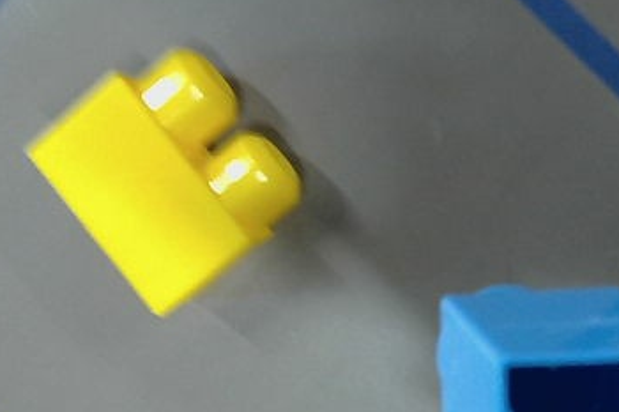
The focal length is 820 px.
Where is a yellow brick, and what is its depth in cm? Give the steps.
Position in the image: (167, 186)
Edge pixels: (99, 81), (239, 259)
Span in pixels = sqrt((239 - 99)**2 + (259 - 81)**2) = 226 px
Actual span ~ 6.6 cm
Distance = focal length * actual span / span in pixels = 820 * 6.6 / 226 = 23.9 cm
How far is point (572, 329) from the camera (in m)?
0.130
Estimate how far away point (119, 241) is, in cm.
24.5
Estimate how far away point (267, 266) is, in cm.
27.3
